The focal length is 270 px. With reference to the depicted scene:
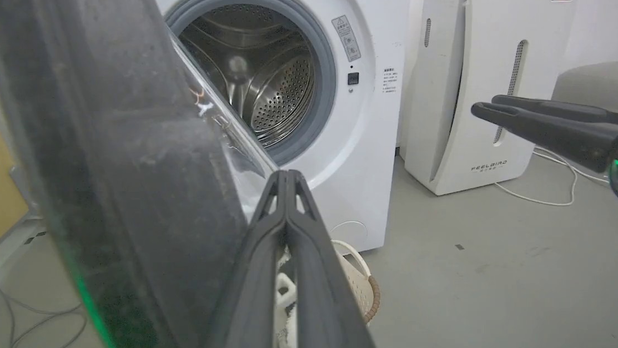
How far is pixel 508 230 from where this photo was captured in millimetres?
826

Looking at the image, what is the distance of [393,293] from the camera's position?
0.668 meters

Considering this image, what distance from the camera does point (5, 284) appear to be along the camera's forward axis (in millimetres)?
710

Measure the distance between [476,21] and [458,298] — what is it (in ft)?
2.223

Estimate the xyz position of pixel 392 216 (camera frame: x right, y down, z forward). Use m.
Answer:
(0.268, 0.139, 0.910)

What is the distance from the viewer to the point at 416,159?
3.438 feet

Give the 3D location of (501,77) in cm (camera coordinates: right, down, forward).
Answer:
(54.3, -27.2, 77.1)

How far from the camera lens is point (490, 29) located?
698 mm

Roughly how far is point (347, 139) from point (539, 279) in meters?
0.588

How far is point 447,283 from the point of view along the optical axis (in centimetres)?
68.5

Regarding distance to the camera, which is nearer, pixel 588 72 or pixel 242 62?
pixel 242 62

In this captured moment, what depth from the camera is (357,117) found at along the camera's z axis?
565 mm

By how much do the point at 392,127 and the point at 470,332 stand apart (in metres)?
0.452

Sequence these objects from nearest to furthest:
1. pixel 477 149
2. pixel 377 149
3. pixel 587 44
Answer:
pixel 377 149 → pixel 477 149 → pixel 587 44

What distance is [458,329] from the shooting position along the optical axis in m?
0.585

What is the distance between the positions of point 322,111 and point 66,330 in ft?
2.569

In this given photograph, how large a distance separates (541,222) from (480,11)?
2.103ft

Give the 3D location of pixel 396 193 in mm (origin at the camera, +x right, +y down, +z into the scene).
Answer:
(315, 72, 1017)

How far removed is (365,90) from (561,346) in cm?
63.5

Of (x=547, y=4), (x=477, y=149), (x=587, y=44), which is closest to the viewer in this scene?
(x=547, y=4)

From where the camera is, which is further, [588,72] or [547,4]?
[588,72]

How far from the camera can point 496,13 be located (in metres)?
0.681
